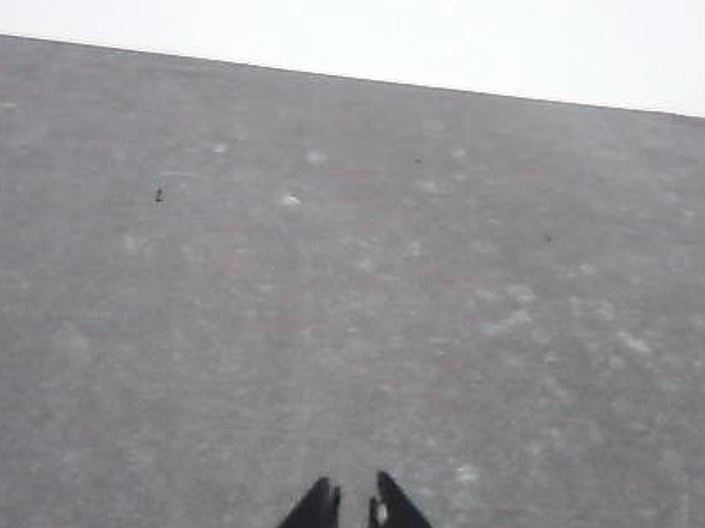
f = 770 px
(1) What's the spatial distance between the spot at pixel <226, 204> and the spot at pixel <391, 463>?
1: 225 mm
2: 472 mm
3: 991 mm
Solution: 1
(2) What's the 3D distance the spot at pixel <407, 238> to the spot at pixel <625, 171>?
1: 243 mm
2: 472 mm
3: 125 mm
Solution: 1
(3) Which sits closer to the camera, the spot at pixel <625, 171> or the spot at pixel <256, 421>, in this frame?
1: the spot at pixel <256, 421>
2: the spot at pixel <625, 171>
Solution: 1
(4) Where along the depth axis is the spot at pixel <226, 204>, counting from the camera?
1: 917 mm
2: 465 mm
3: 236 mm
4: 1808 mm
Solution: 2
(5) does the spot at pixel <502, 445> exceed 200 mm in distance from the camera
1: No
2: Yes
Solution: 2
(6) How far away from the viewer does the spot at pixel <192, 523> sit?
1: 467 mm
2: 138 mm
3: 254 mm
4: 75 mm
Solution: 3
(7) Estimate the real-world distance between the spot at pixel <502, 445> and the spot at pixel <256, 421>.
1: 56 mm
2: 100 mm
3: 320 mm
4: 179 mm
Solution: 2
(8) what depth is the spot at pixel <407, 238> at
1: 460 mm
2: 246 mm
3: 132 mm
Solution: 1
